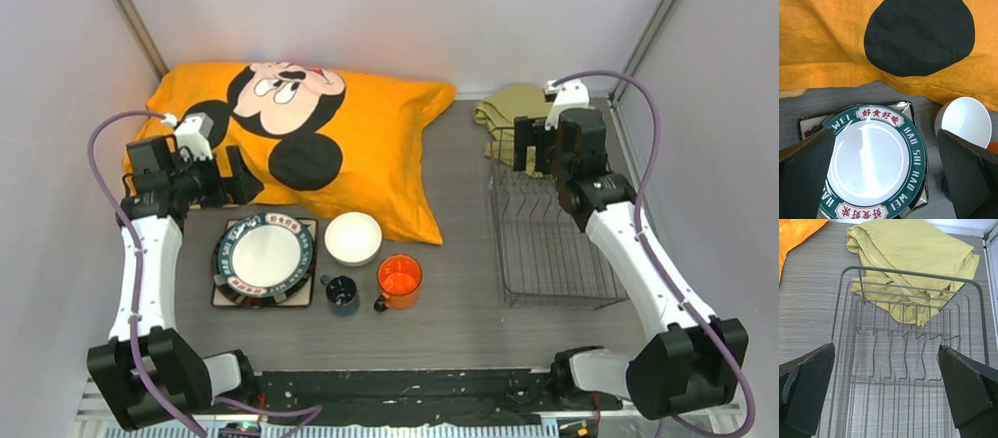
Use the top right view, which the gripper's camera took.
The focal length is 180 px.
- the square plate near x=806, y=125 left or right of hand: left
- side shift to align with the white bowl near x=964, y=121: 167mm right
- the large orange cartoon pillow near x=834, y=54 offset from gripper (L/R): 76mm left
